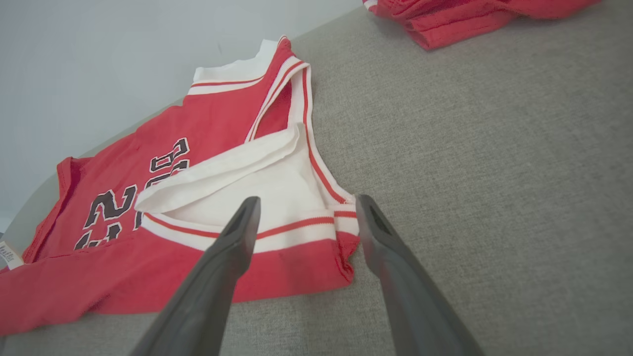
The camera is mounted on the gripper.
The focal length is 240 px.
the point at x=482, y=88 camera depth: 6 inches
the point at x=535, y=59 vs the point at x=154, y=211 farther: the point at x=154, y=211
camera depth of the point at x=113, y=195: 11 inches
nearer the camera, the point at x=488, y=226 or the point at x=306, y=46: the point at x=488, y=226
